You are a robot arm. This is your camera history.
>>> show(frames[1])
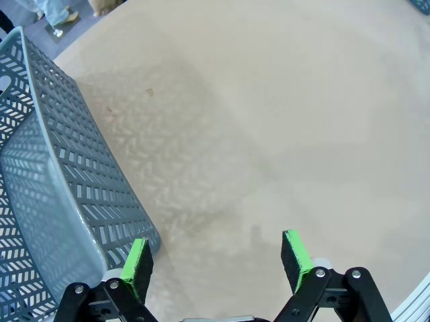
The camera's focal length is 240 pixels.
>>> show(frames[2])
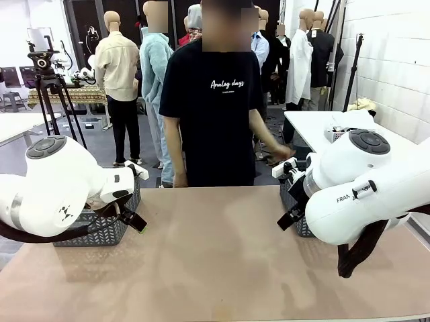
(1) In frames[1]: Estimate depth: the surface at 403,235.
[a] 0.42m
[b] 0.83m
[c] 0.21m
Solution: c
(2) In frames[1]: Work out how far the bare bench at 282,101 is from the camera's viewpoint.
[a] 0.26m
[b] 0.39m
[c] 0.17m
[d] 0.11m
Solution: a
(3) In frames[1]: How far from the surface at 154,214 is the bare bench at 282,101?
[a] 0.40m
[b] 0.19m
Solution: b
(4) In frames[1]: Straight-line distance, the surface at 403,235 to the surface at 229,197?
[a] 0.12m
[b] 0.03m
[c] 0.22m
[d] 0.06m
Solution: c
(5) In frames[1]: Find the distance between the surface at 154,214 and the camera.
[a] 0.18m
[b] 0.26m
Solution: b
